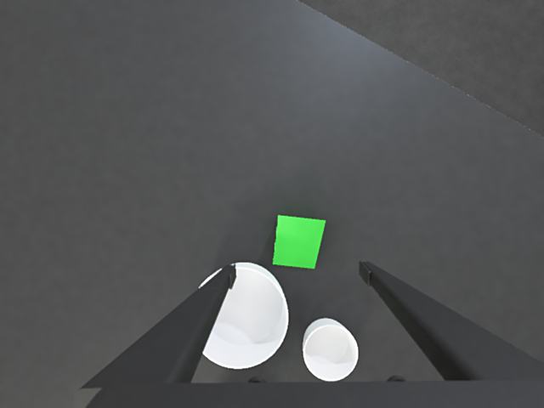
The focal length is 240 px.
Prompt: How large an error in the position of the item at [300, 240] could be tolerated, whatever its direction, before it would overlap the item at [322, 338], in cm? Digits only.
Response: 6.5

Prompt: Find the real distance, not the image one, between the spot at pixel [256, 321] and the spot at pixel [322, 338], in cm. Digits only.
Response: 9.0

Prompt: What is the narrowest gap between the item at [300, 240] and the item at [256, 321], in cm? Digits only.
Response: 1.1

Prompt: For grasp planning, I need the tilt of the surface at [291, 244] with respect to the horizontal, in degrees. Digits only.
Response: 31

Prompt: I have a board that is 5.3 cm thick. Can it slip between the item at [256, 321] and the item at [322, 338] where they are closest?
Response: no

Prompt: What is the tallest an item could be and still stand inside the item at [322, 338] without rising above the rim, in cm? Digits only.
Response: 2.5

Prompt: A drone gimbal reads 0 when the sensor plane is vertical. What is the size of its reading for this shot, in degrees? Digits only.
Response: 87

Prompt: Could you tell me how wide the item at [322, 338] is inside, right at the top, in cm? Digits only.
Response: 6.3

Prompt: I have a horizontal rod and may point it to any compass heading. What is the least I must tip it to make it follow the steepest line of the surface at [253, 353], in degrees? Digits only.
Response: 86

